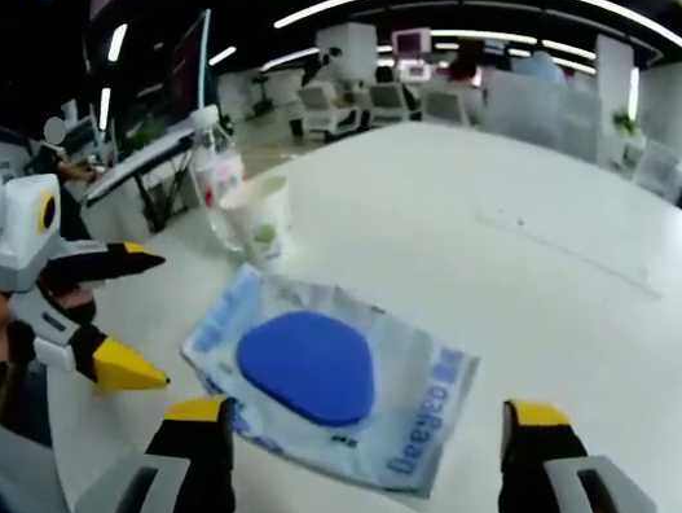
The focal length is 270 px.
- Given the packet near (429, 413) and the cup near (260, 219), return the one closer to the camera.
- the packet
- what is distance of point (589, 227) to the camera
- 27.6 centimeters
- Can you see whether point (544, 428) or point (224, 150) is farther from the camera?
- point (224, 150)
